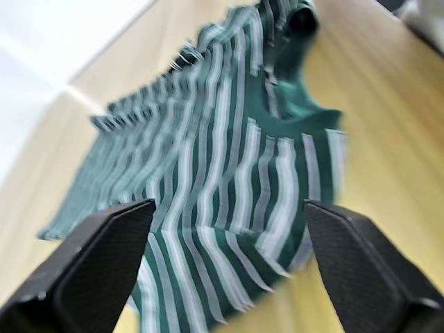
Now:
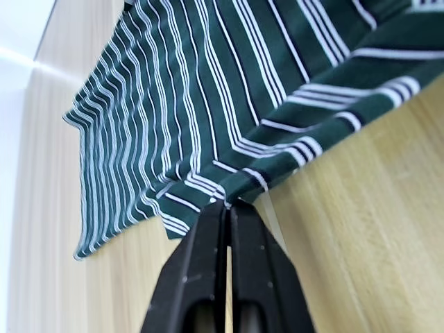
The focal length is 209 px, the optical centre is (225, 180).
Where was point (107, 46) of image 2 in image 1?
[146, 86]
